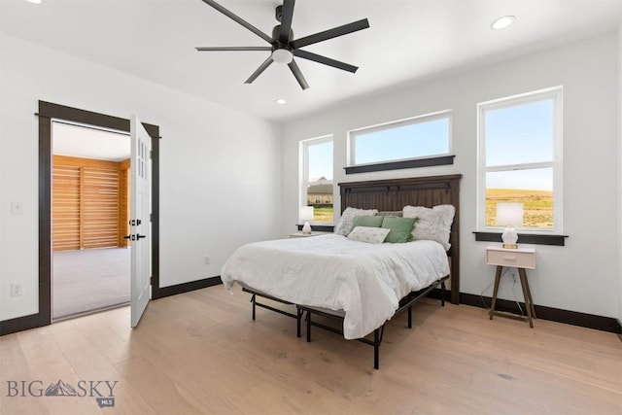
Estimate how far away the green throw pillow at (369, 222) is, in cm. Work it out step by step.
Endpoints: (352, 223), (383, 220)
Physical size ≈ 39.4 cm
Size in the image = √((383 - 352)² + (223 - 220)²) = 31 px
Focal length ≈ 280 px
Depth = focal length · physical size / size in the image = 280 · 39.4 / 31 = 355.9 cm
